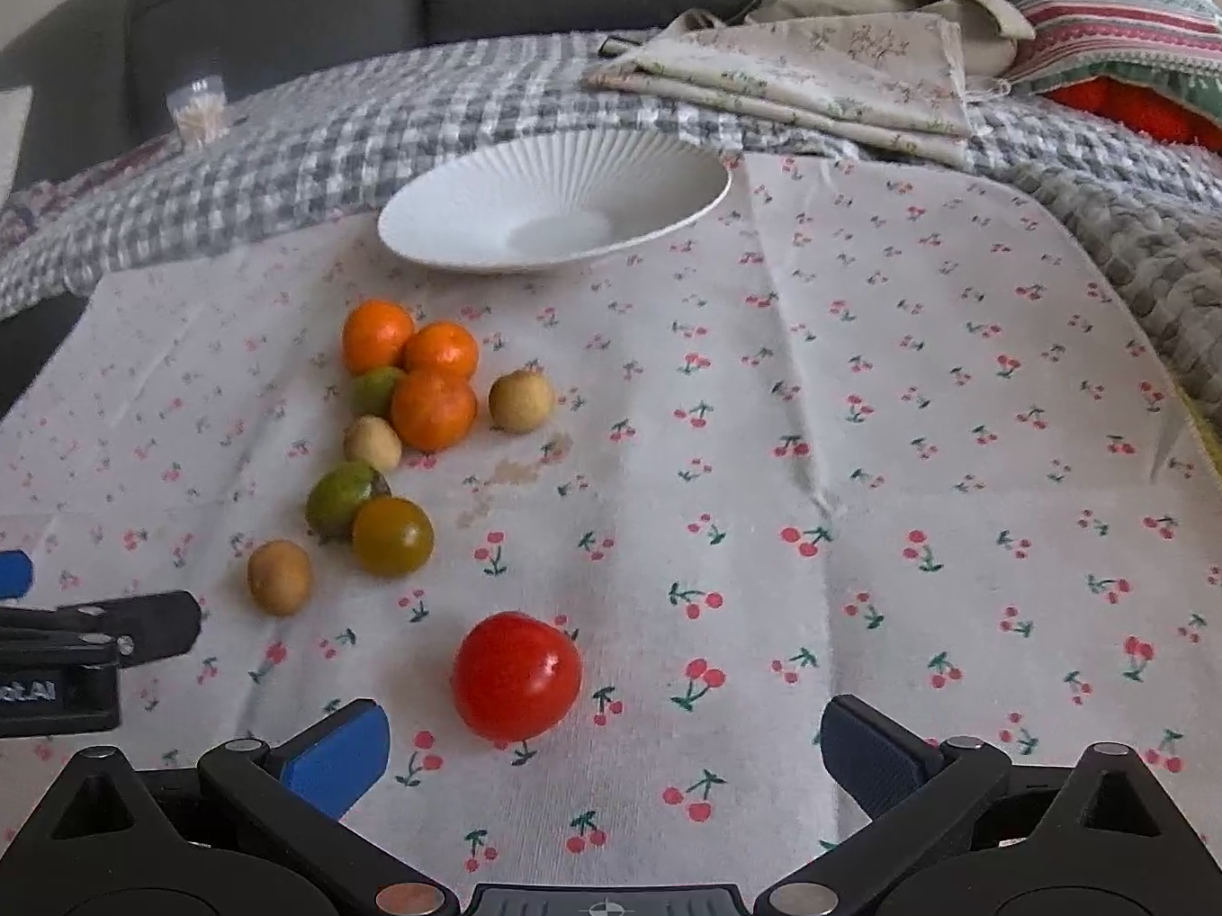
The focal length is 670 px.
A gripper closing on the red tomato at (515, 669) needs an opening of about 37 millimetres.
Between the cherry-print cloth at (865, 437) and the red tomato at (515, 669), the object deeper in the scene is the cherry-print cloth.
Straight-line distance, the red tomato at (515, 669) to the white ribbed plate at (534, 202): 356 millimetres.
